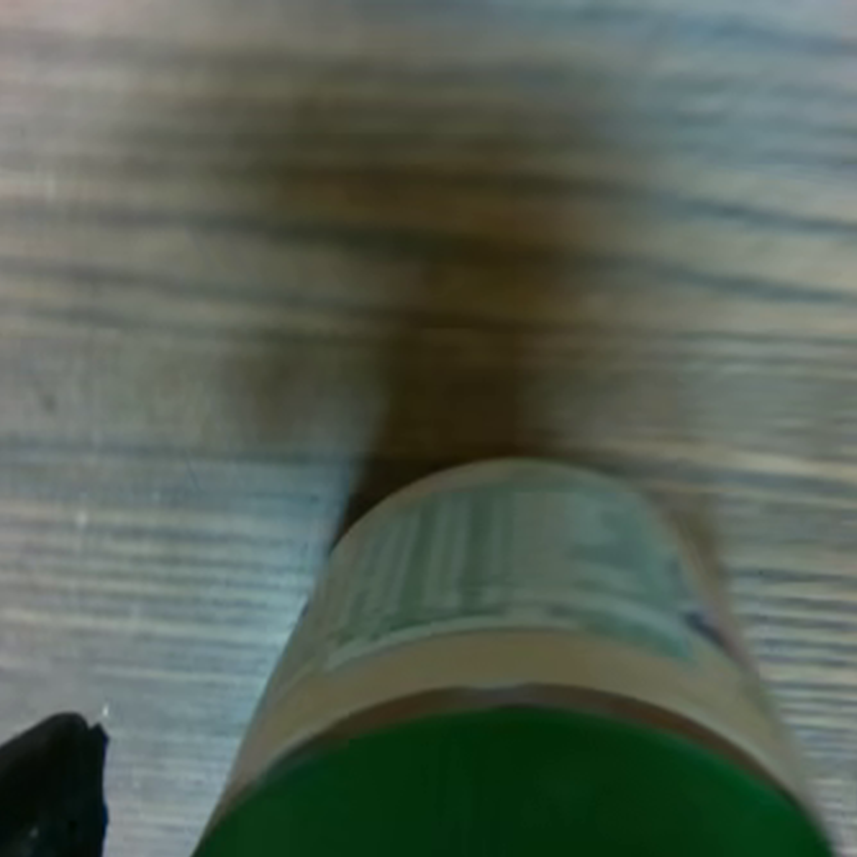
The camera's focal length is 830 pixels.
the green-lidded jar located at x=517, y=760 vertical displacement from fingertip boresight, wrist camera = Up 0.025 m.
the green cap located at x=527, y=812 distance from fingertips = 0.037 m.
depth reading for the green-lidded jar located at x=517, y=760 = 0.062 m.
